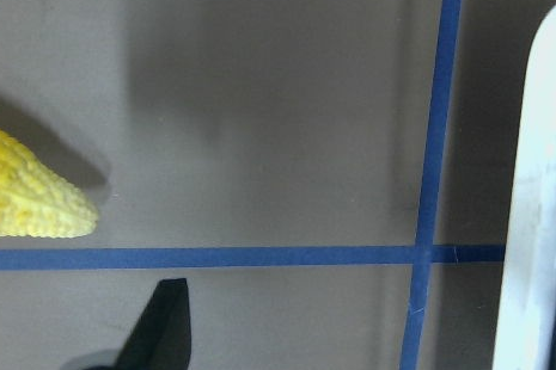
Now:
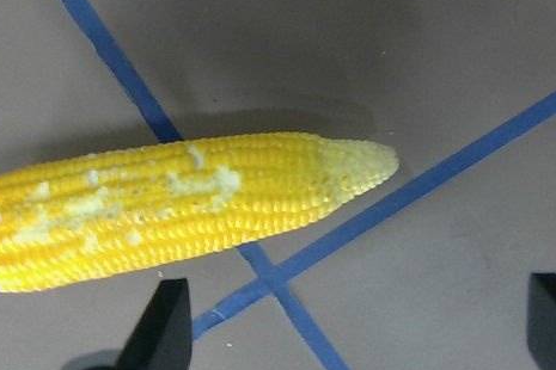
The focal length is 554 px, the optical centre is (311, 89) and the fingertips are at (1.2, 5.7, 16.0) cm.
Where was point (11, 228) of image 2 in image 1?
out of view
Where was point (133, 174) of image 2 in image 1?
out of view
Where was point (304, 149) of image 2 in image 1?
[4, 162]
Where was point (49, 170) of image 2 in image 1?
out of view
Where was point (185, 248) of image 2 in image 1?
out of view
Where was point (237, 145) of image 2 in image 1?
out of view
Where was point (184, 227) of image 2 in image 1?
out of view
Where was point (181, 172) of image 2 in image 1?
out of view
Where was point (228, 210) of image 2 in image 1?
out of view
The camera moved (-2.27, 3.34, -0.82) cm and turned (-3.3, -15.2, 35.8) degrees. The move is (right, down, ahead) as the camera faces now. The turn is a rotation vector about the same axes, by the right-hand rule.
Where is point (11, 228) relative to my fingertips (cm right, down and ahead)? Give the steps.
Same point in image 1: out of view, so can't triangulate
Depth ≈ 22.0 cm
Right of the camera = (x - centre x) · depth / focal length = (11 - 311) · 22.0 / 554 = -11.9 cm
Down from the camera = (y - centre y) · depth / focal length = (228 - 89) · 22.0 / 554 = 5.5 cm
Offset = (right, down, depth) - fingertips = (-11.9, 5.5, 22.0) - (1.2, 5.7, 16.0) = (-13.1, -0.2, 6.0) cm
Would closing now pinch that exact spot? no
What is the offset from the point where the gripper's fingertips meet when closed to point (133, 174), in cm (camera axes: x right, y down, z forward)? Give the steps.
Same point in image 1: out of view, so can't triangulate
Depth ≈ 22.5 cm
Right of the camera = (x - centre x) · depth / focal length = (133 - 311) · 22.5 / 554 = -7.2 cm
Down from the camera = (y - centre y) · depth / focal length = (174 - 89) · 22.5 / 554 = 3.5 cm
Offset = (right, down, depth) - fingertips = (-7.2, 3.5, 22.5) - (1.2, 5.7, 16.0) = (-8.4, -2.2, 6.5) cm
Would closing now pinch that exact spot? no
